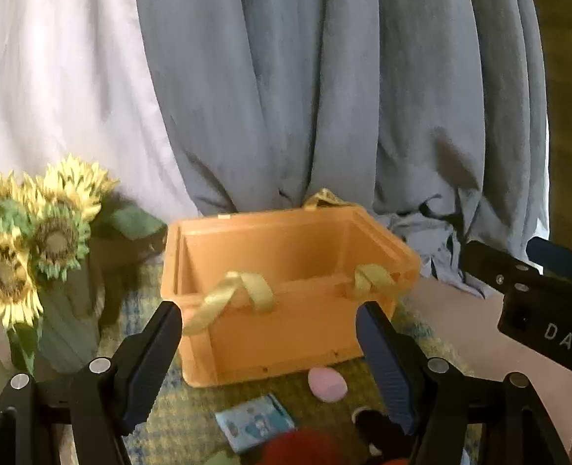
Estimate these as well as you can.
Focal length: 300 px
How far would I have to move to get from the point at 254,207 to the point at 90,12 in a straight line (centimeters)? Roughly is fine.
39 cm.
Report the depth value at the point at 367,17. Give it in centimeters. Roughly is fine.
34 cm.
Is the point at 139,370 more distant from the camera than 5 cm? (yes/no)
Yes.
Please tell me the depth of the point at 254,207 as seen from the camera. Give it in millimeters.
464 mm.
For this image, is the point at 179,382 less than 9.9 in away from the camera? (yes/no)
No.
